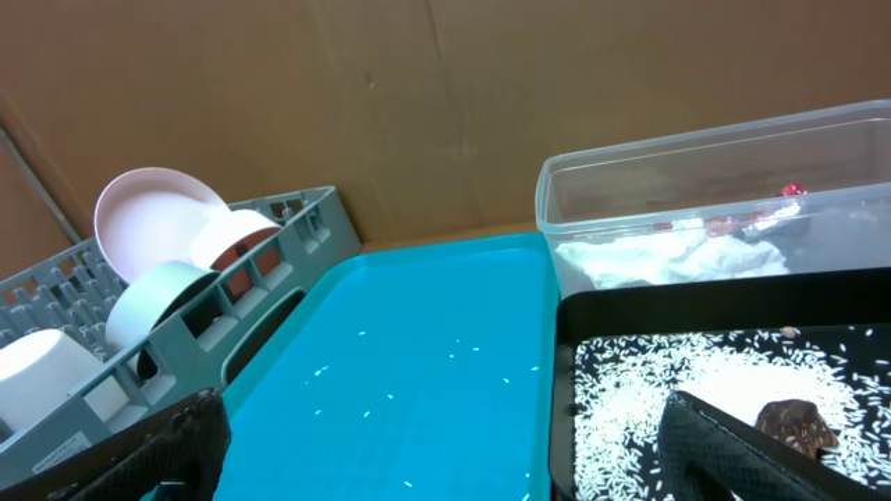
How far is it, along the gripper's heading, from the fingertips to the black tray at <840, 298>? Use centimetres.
20.0
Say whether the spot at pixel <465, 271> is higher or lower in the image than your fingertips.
higher
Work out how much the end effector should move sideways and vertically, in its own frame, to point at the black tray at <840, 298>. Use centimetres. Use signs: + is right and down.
[27.7, 9.0]
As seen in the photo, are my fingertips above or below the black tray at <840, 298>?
below
